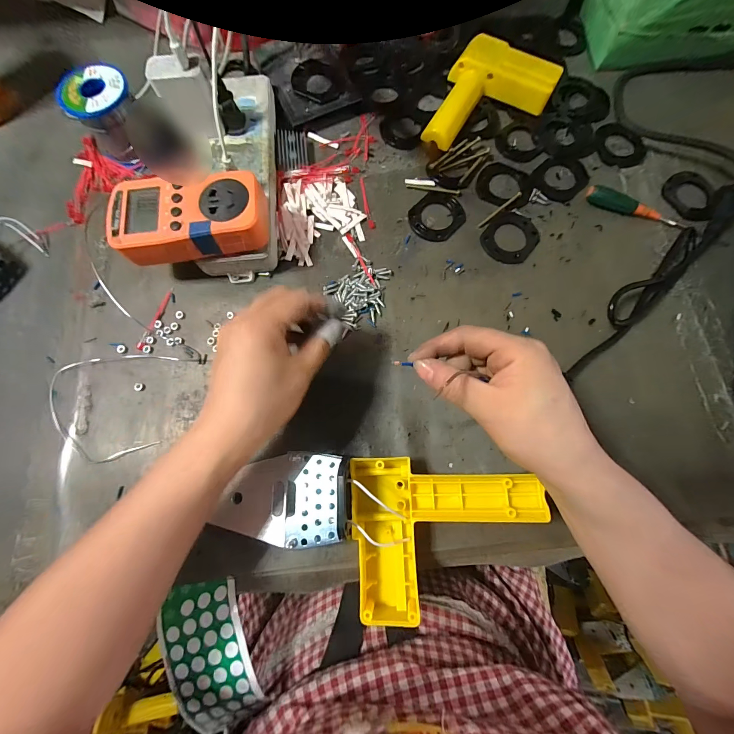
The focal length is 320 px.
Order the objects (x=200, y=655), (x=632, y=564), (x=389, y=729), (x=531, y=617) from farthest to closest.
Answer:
(x=531, y=617) → (x=200, y=655) → (x=632, y=564) → (x=389, y=729)

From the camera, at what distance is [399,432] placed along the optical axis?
285mm

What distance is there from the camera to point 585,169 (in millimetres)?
349

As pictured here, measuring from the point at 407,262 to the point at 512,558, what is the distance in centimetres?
28.7

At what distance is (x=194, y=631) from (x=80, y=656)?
9.6cm

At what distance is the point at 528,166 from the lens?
35.5 centimetres

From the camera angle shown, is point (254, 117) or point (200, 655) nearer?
point (200, 655)

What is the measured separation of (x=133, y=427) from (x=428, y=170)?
394mm

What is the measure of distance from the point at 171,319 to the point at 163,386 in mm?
66

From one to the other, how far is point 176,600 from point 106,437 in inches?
5.89

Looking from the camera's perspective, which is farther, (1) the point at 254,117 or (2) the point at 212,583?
(1) the point at 254,117

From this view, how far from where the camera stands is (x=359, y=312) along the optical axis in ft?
1.021

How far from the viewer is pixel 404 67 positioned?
1.253ft

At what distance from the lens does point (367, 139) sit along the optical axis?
0.365 meters

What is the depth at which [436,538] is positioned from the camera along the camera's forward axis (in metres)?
0.264

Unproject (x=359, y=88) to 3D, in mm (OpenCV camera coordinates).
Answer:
(-9, -333, 383)

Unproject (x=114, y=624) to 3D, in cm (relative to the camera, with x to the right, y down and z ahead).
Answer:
(-13.7, 14.0, 17.4)

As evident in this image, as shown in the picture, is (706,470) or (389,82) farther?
(389,82)

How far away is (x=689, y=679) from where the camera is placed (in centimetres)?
19.3

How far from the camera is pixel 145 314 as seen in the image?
312mm

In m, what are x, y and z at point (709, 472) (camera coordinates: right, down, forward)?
(0.294, 0.090, 0.276)

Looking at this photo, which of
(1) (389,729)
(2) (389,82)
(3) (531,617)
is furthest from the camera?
(2) (389,82)

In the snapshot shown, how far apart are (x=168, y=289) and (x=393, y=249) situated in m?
0.231
